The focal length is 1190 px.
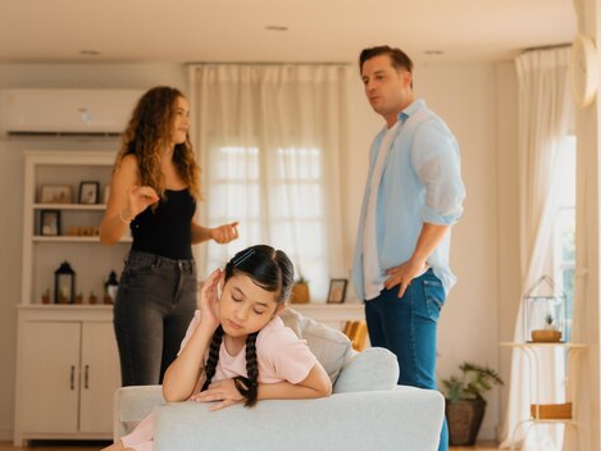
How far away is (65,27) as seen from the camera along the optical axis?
22.2 feet

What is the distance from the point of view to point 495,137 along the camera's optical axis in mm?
7826

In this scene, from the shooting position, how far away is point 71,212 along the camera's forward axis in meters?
7.70

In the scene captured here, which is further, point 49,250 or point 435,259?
point 49,250

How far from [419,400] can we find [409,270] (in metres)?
0.97

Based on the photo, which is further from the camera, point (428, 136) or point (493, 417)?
point (493, 417)

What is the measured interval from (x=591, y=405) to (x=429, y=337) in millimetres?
2231

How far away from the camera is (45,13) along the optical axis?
6410 millimetres

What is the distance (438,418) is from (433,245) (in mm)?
1027

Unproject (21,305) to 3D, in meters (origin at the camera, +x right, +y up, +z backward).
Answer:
(-1.72, -0.49, -7.28)

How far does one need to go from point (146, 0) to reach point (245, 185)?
184 centimetres

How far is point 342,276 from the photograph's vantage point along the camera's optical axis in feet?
25.0

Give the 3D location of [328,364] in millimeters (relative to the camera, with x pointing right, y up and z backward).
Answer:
(71, -350, -2988)

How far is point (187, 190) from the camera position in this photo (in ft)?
13.7

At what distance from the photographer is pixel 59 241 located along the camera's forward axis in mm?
7629

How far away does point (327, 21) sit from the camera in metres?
6.63

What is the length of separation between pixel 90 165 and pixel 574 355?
11.5 feet

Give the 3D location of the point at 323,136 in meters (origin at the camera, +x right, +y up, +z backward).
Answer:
(0.15, 0.58, -7.71)

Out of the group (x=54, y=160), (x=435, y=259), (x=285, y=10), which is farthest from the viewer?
(x=54, y=160)

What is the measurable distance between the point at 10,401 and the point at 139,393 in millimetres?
4797

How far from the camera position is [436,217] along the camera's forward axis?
3658 millimetres

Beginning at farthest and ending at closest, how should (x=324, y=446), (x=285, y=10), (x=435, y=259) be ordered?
1. (x=285, y=10)
2. (x=435, y=259)
3. (x=324, y=446)

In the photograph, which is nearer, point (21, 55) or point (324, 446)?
point (324, 446)
